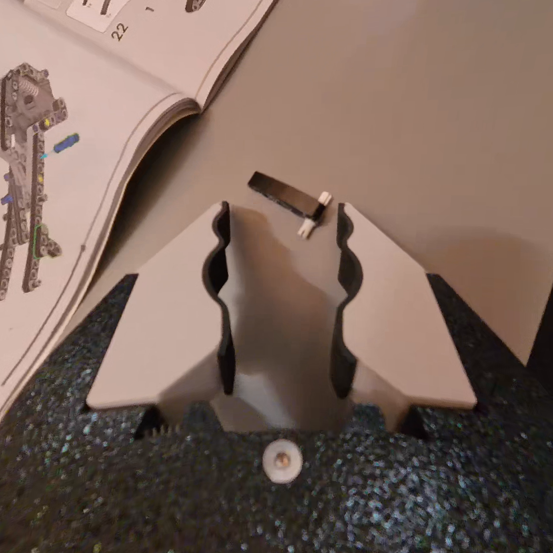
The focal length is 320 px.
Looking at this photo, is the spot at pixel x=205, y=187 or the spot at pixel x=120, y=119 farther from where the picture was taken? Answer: the spot at pixel x=205, y=187
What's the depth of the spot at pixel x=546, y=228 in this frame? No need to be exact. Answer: roughly 14 centimeters
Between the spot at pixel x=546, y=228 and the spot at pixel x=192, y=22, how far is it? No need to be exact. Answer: roughly 20 centimeters
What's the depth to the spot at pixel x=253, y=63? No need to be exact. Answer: roughly 16 centimeters
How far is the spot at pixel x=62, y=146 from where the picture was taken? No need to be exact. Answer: roughly 14 centimeters
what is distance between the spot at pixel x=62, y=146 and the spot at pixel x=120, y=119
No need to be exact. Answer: roughly 3 centimeters
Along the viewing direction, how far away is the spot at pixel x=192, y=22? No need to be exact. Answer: roughly 16 centimeters
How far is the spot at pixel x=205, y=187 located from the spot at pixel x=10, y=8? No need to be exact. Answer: roughly 13 centimeters
